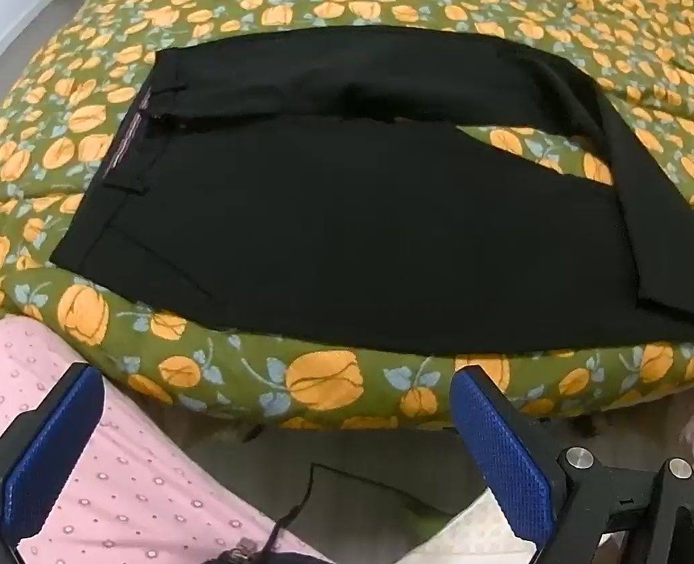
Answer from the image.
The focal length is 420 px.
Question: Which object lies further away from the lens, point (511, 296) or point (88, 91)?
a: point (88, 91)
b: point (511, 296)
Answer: a

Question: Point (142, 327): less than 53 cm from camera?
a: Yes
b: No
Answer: a

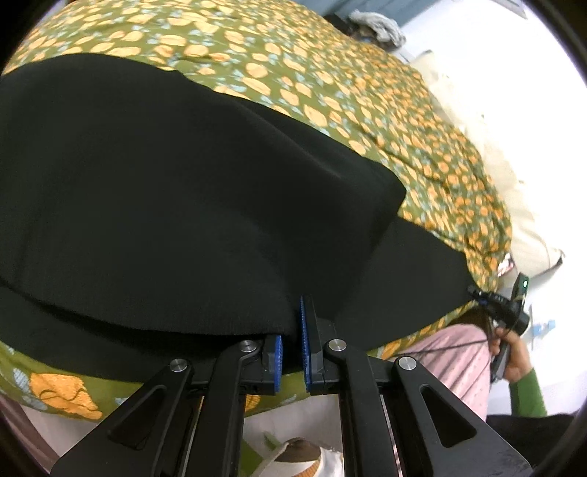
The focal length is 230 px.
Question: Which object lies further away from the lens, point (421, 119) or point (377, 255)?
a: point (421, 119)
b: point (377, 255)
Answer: a

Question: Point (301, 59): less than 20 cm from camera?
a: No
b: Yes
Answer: a

